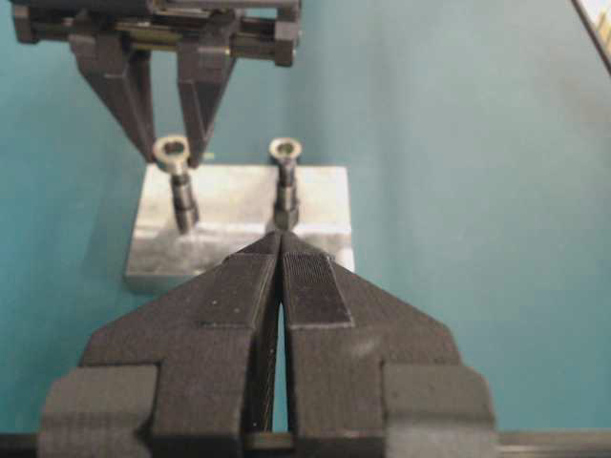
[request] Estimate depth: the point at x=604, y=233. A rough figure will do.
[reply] ~423 mm
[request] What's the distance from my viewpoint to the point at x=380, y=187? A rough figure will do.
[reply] ~448 mm
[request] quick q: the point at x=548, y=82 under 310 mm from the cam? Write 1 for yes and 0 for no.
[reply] 0
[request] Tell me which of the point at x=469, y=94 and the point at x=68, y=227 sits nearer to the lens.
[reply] the point at x=68, y=227
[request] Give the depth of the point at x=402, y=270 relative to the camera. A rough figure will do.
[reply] ~400 mm
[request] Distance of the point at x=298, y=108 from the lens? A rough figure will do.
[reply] ~504 mm
